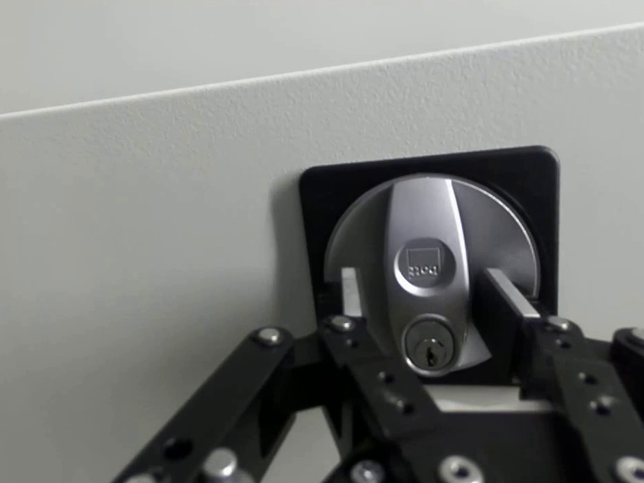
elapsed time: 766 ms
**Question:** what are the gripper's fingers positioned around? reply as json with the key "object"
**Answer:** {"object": "silver handle"}

**Question:** Could you work out the distance between the keyhole located at (x=432, y=354) and the pale grey cabinet door located at (x=136, y=221)? No need to be exact. Tell me briefly.
**Answer:** Around 0.13 m, point to point.

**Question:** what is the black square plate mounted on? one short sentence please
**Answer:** the black square plate is on a pale grey panel.

**Question:** Range to the surface at (x=397, y=144)? No need to be exact. Tell me briefly.
**Answer:** About 0.18 m.

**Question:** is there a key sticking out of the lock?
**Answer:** no, there's no key in the lock.

**Question:** From where the camera sits, does the keyhole located at (x=432, y=354) lie nearer than the pale grey cabinet door located at (x=136, y=221)? Write 1 for yes and 0 for no.
**Answer:** 1

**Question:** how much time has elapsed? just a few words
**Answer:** 766 ms

